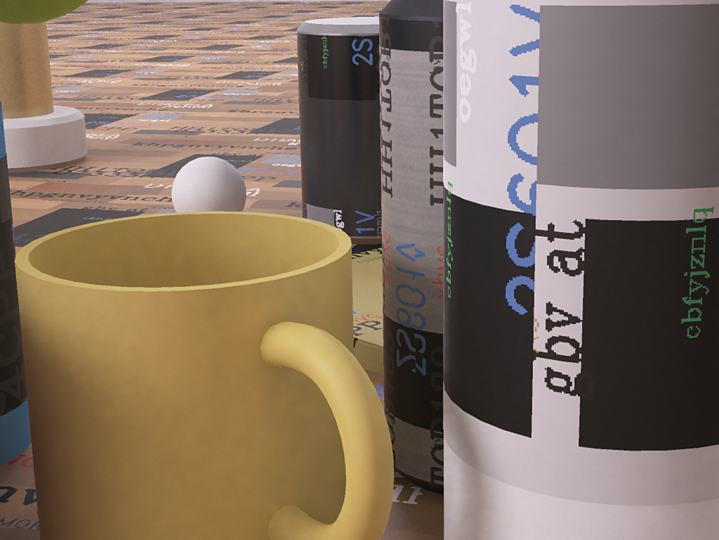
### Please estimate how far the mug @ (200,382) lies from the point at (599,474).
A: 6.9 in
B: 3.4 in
B

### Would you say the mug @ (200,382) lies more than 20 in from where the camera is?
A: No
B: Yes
A

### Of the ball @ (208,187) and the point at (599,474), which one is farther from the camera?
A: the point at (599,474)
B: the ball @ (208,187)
B

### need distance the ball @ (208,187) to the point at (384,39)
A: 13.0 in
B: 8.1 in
A

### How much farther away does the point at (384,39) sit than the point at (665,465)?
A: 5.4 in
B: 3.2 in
B

